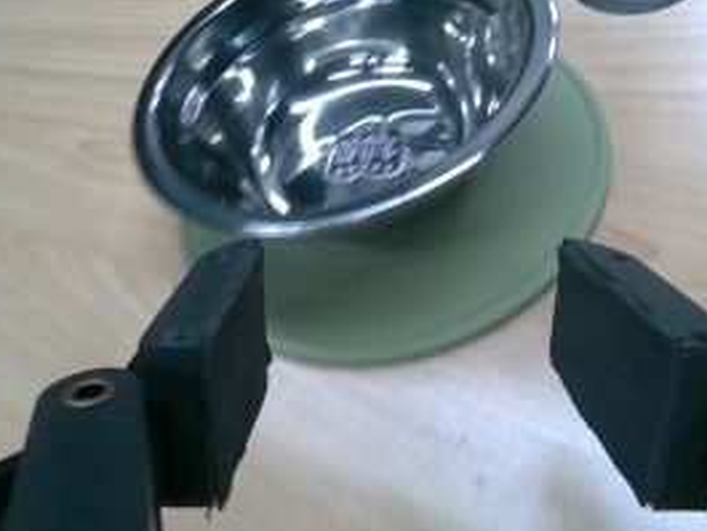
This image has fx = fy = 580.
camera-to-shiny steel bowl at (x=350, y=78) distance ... 0.23 m.
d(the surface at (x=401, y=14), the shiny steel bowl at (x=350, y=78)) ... 0.03 m.
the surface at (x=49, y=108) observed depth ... 0.31 m.
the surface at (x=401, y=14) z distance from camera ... 0.22 m.
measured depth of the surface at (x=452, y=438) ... 0.16 m.
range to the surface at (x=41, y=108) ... 0.31 m.
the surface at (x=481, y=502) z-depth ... 0.15 m.
